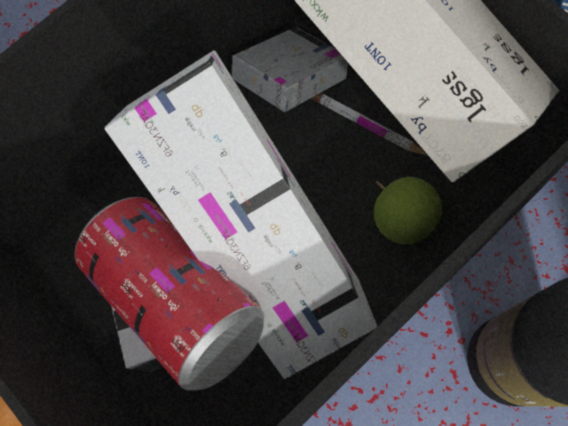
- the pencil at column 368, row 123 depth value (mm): 610
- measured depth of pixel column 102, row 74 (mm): 503
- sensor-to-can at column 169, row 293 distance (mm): 377
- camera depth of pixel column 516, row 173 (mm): 584
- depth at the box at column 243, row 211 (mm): 389
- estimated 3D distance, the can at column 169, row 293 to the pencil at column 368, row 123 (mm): 306
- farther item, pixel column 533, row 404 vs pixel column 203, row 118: pixel column 533, row 404
